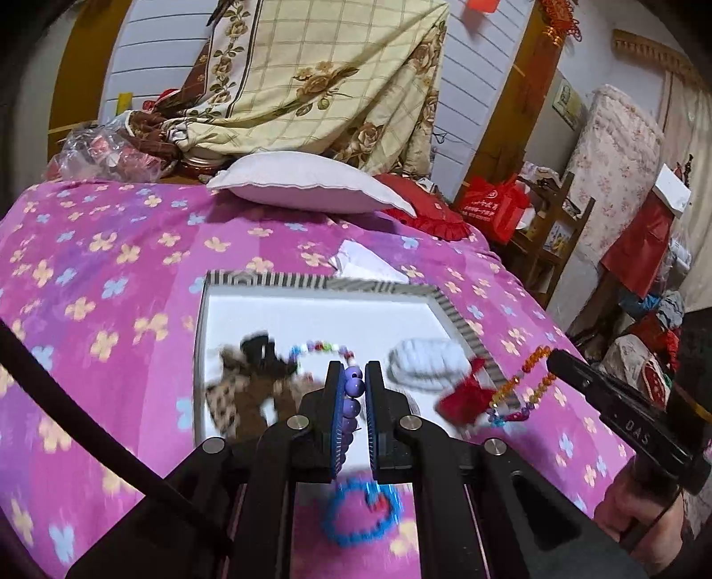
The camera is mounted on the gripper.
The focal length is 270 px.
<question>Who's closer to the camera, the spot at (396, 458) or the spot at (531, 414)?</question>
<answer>The spot at (396, 458).</answer>
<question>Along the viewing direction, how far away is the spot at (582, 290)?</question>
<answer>~1292 millimeters.</answer>
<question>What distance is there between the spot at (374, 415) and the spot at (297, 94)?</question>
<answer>~951 millimeters.</answer>
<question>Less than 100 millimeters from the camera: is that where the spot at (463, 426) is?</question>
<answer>No.</answer>
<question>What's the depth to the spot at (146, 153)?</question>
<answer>~523 millimeters.</answer>
